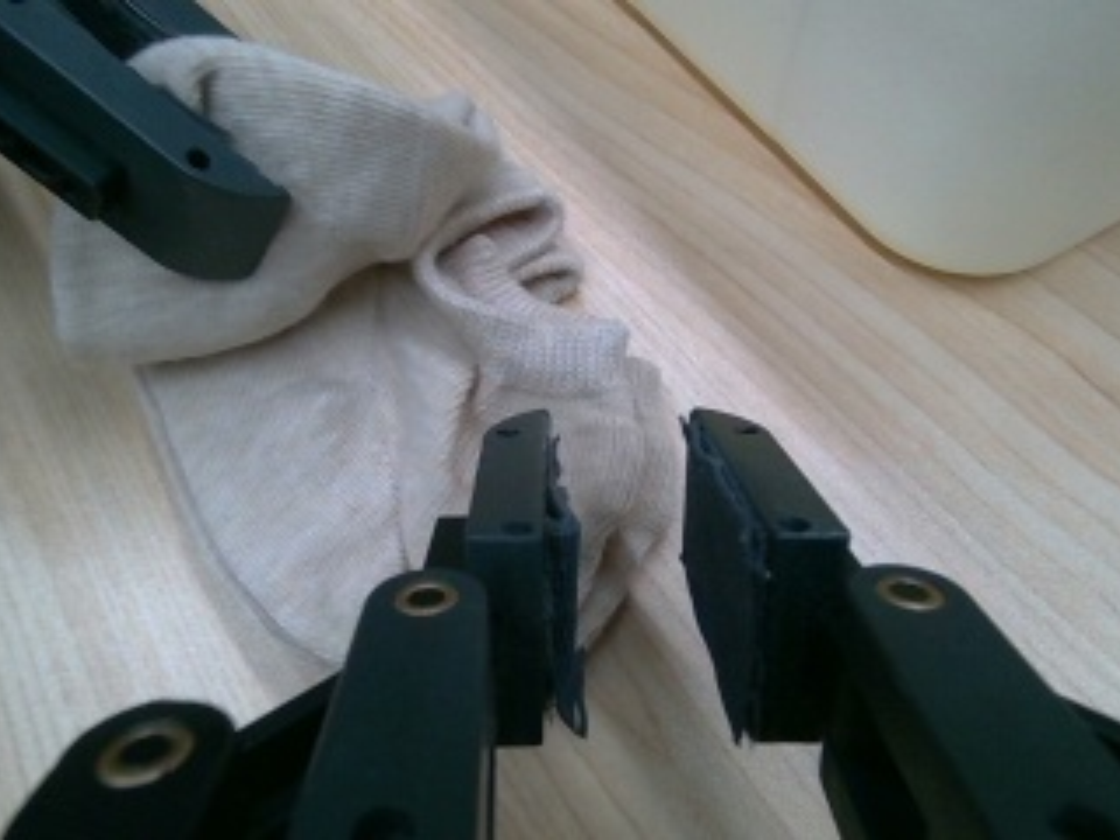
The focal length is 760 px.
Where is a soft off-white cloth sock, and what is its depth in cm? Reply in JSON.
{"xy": [337, 369], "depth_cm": 13.0}
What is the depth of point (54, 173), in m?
0.097
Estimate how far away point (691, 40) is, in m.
0.179
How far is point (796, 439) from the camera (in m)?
0.138
